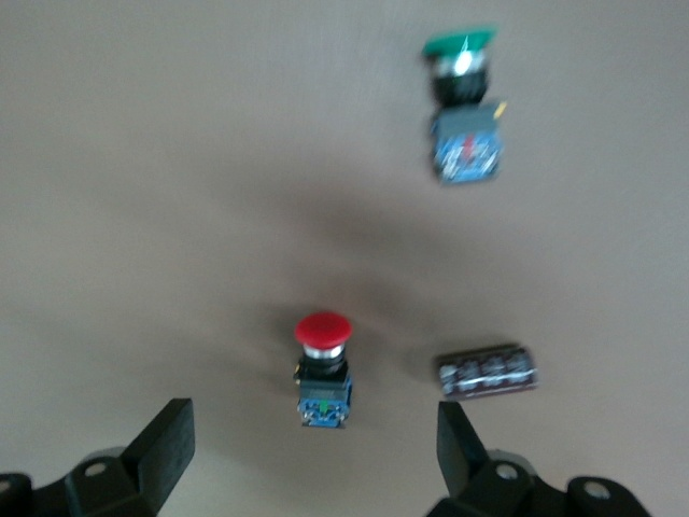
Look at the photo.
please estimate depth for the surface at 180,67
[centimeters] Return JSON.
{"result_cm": 25.9}
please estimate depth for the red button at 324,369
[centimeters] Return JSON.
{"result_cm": 28.1}
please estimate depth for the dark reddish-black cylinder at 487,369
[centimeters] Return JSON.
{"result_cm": 28.0}
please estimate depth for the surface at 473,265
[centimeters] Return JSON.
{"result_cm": 28.1}
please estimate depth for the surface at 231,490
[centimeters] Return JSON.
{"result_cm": 36.1}
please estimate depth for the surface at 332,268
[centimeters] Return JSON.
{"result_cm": 29.1}
